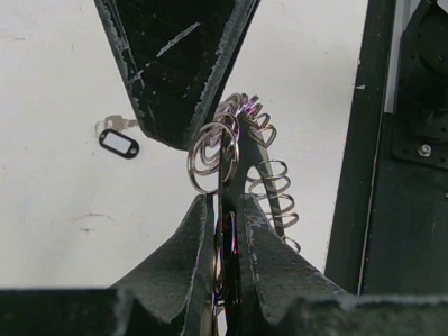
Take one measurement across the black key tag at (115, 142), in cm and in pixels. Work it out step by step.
Real size ≈ 4.9 cm
Edge pixels: (99, 134), (138, 153)
Size in the image = √((138 - 99)² + (153 - 134)²) = 43 px
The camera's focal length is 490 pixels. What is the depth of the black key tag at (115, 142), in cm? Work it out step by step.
Depth = focal length × real size / size in the image = 490 × 4.9 / 43 = 55.8 cm
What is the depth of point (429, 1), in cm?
49.7
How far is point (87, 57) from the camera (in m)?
0.589
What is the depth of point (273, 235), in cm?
10.8
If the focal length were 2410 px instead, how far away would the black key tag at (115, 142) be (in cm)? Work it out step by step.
Depth = focal length × real size / size in the image = 2410 × 4.9 / 43 = 274.6 cm
